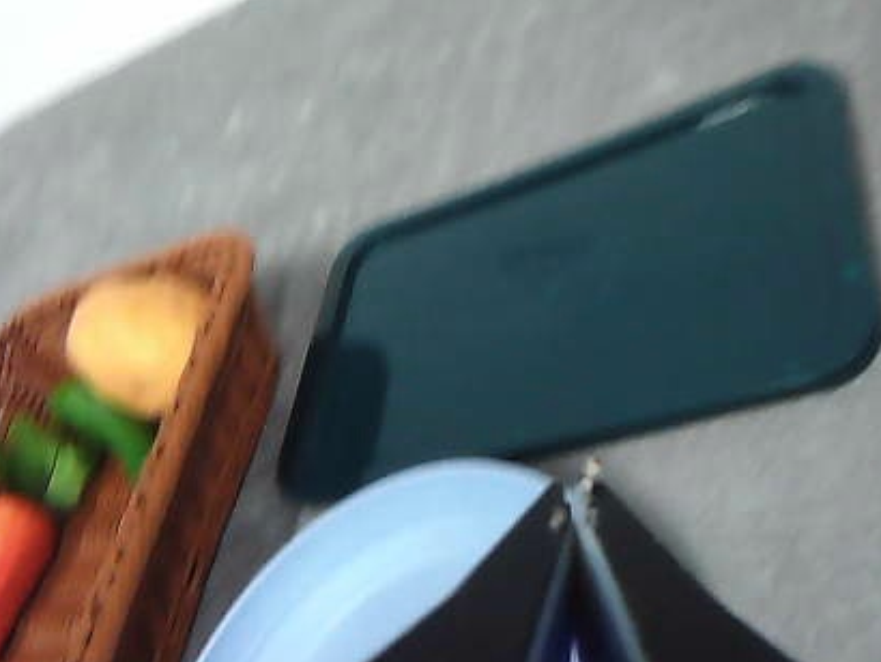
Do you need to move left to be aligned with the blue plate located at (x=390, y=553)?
Yes.
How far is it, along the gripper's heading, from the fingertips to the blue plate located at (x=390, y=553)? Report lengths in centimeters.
19.9 centimeters.
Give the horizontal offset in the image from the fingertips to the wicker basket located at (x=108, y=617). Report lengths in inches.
Left 6.6 inches.
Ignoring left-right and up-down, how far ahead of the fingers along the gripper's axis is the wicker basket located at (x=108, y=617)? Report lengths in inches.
7.1 inches.
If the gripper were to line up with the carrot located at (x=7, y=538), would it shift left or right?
Left.
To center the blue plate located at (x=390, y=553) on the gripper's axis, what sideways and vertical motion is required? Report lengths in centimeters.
Left 6.9 centimeters / down 13.8 centimeters.
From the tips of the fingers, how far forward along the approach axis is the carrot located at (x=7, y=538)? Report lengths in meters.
0.290 meters.
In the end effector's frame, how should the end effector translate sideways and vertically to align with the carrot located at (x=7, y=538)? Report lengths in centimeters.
Left 27.0 centimeters / down 19.2 centimeters.
